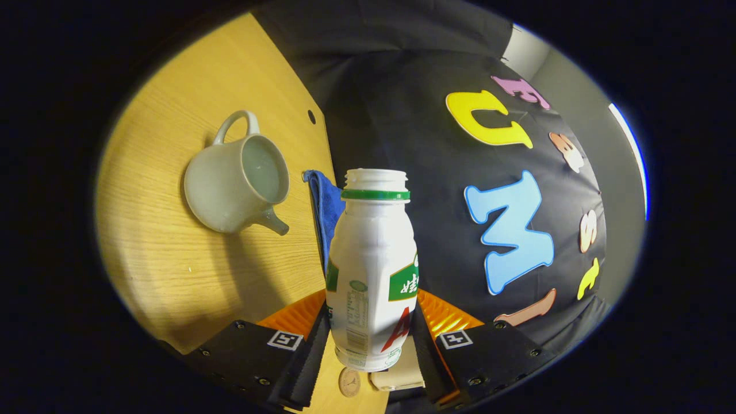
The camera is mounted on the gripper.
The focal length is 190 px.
(1) Would you say the spot at (445, 240) lies more than 40in from where the camera is? Reply YES or NO.
Solution: NO
(2) Depth reading at the spot at (444, 298) in inches?
Solution: 17
(3) Which is nearer to us in this shot, the spot at (429, 263) or the spot at (382, 206)?
Solution: spot at (382, 206)
(4) More than 2in between the camera and the spot at (394, 198)? Reply YES or NO.
Solution: YES
(5) Distance from the spot at (394, 198) to the spot at (429, 263) in inches?
Solution: 16
(6) So which is further, the spot at (494, 101) or the spot at (355, 204)?
Solution: spot at (494, 101)
